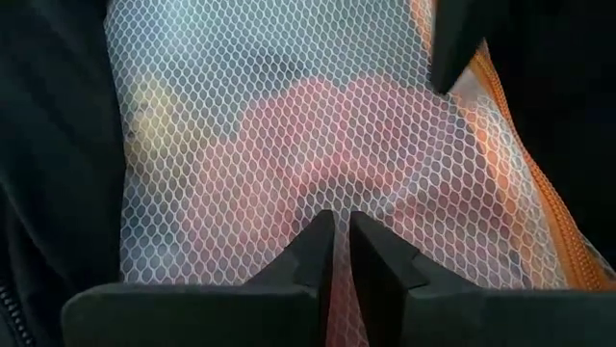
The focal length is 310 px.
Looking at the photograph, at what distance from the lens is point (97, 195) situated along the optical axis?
0.409 feet

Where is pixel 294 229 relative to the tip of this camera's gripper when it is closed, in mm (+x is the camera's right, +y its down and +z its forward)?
(-17, 2, 13)

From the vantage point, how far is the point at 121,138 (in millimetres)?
139

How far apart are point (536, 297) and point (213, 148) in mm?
125

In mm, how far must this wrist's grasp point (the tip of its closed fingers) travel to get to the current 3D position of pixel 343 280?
19

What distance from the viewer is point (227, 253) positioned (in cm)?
12.1

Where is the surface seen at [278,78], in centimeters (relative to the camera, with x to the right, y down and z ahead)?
(-1.5, -4.6, 14.5)

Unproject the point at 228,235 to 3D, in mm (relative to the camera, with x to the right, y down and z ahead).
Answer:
(-33, 23, 124)

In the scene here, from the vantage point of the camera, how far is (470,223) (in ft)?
0.40

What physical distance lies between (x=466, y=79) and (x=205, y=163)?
120 mm

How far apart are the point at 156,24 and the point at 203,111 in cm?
5.5

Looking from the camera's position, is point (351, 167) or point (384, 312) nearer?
point (384, 312)

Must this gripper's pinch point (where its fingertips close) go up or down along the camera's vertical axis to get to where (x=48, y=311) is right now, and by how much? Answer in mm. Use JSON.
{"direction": "down", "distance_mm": 28}

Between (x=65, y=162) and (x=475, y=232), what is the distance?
164mm

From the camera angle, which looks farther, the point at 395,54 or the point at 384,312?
the point at 395,54

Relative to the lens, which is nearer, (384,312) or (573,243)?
(384,312)

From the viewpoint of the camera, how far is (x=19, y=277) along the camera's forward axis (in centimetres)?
10.9

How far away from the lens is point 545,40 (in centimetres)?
13.4

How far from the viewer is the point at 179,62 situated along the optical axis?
14.8cm

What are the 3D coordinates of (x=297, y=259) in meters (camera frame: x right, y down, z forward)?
(-0.003, 0.019, 0.071)

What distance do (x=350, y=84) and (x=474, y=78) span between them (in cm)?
5.4

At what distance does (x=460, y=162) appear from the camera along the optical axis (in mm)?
126

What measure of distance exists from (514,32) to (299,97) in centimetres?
10.5

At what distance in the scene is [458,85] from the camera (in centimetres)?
13.7

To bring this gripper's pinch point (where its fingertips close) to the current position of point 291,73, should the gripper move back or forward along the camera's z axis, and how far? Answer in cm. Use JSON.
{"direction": "forward", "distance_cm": 3.6}
